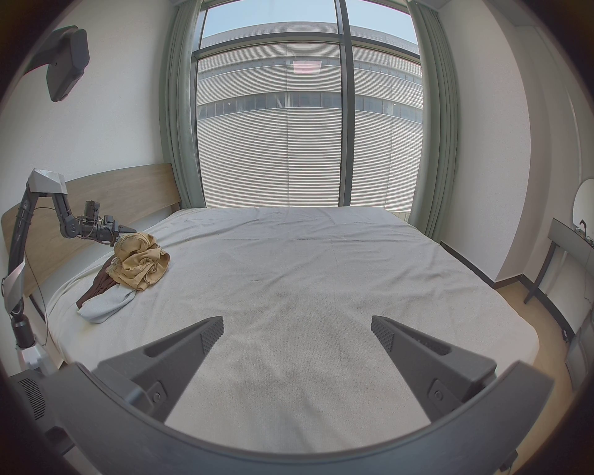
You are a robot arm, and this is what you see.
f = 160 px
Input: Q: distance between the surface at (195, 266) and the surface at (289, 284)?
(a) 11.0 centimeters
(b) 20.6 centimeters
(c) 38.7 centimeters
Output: c
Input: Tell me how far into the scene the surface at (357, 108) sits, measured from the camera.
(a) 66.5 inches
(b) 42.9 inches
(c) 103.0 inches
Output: b
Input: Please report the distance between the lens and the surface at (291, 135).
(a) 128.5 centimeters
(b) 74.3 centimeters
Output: a
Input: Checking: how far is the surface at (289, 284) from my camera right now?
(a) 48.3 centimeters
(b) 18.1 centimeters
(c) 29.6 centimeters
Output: a
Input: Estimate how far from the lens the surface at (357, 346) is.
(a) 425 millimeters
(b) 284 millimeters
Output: b
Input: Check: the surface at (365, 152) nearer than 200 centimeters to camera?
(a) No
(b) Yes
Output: b
